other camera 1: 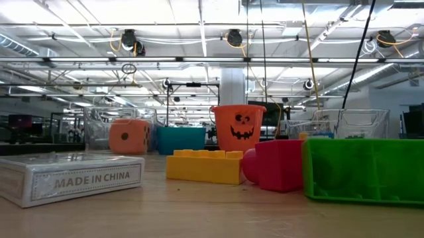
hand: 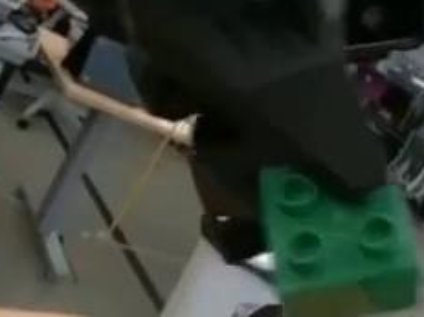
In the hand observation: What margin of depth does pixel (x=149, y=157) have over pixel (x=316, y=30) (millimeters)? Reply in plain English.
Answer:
Looks like 4235 mm.
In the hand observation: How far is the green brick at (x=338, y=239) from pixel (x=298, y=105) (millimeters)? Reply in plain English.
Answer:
Straight line: 34 mm.
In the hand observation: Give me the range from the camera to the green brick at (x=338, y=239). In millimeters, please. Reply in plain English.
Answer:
Roughly 124 mm from the viewpoint.
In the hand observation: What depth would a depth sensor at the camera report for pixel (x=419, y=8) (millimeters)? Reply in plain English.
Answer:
Its depth is about 217 mm.
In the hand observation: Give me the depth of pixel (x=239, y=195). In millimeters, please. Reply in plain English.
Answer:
That's 172 mm.
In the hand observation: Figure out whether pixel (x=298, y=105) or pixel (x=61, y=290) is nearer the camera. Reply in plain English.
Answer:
Pixel (x=298, y=105) is closer.
